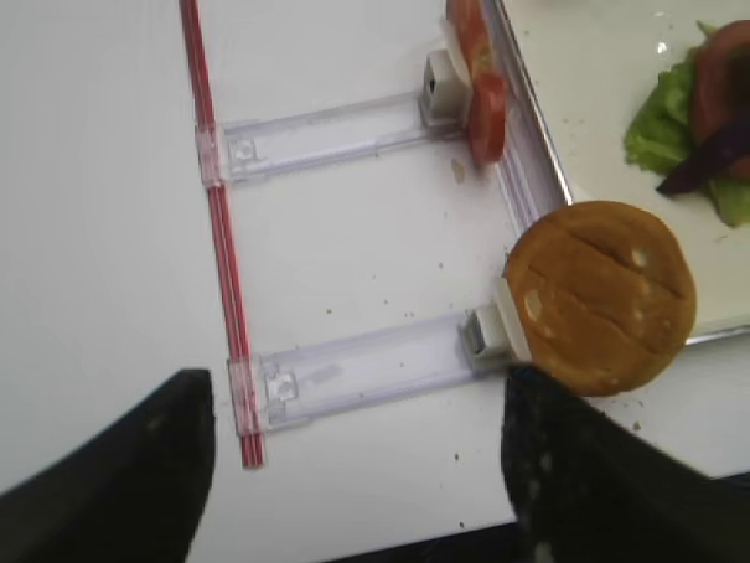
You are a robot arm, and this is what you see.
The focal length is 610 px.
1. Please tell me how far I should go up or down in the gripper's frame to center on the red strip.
up: 59 mm
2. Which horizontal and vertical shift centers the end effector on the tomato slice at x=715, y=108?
right: 184 mm; up: 33 mm
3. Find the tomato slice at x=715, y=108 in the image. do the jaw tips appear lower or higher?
lower
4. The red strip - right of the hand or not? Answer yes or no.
no
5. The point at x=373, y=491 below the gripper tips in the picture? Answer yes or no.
yes
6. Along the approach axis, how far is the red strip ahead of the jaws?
about 303 mm
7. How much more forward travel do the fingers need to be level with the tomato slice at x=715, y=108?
about 213 mm
